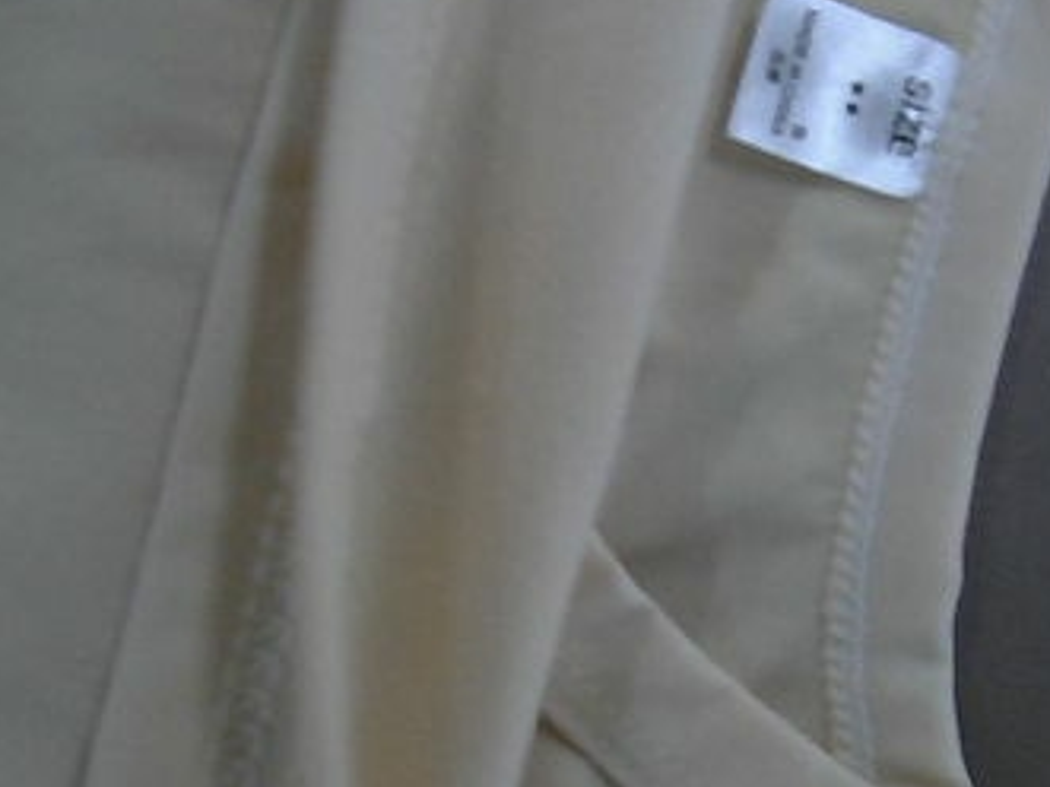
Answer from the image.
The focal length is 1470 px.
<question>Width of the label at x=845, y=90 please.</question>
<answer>2.5 cm</answer>
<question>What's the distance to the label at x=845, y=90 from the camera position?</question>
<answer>18.2 cm</answer>
